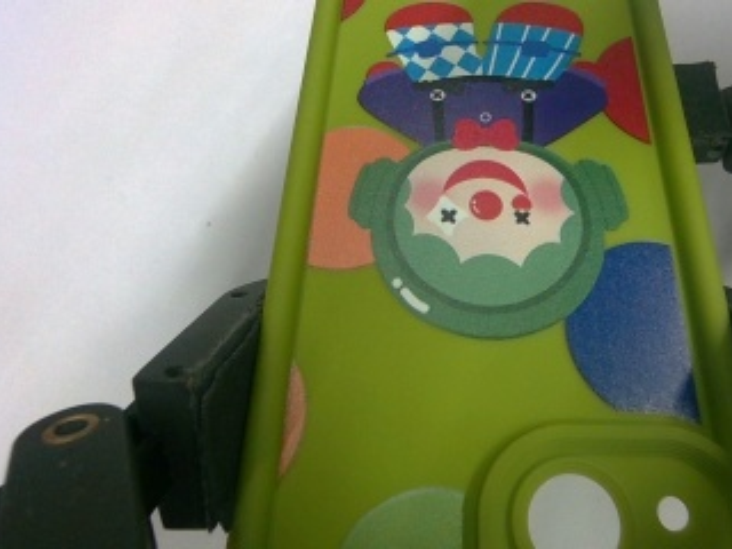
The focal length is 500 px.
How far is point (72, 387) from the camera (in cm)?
14.9
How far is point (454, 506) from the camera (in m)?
0.063
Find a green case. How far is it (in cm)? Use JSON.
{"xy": [499, 406], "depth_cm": 6.7}
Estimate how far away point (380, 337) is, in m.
0.071
